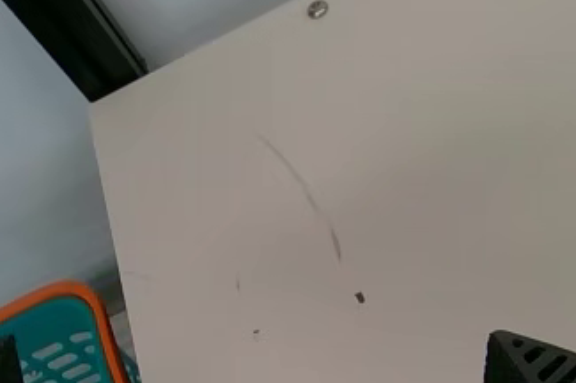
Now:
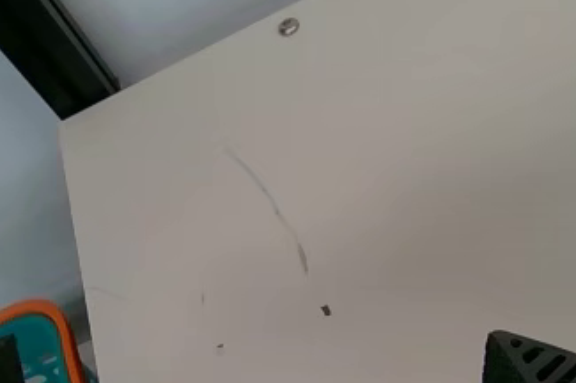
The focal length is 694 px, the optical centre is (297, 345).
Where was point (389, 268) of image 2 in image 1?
[420, 256]
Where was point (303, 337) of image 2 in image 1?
[337, 323]
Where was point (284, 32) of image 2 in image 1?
[313, 15]
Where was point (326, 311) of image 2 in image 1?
[360, 298]
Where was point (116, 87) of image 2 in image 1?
[144, 69]
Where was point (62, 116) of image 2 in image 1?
[92, 98]
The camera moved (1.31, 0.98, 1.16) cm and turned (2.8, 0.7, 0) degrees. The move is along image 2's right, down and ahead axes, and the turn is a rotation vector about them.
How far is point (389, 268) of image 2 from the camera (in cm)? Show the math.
Same point in image 1: (420, 256)
Lens distortion: small
With the camera's turn undone = (420, 256) rotated by (-2.8, -0.7, 0) degrees = (411, 290)
Parallax in x = 411 - 389 = 22 px
Pixels from centre = 411 - 297 = 114 px
Depth = (focal length · move right - pixels from centre · move ahead) / parallax = (694 · 1.31 - 114 · 1.16) / 22 = (909.14 - 132.24) / 22 = 776.9 / 22 = 35.3 cm
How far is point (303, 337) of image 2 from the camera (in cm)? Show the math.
Same point in image 1: (337, 323)
Lens distortion: small
With the camera's turn undone = (337, 323) rotated by (-2.8, -0.7, 0) degrees = (328, 357)
Parallax in x = 328 - 303 = 25 px
Pixels from centre = 328 - 297 = 31 px
Depth = (focal length · move right - pixels from centre · move ahead) / parallax = (694 · 1.31 - 31 · 1.16) / 25 = (909.14 - 35.96) / 25 = 873.18 / 25 = 34.9 cm
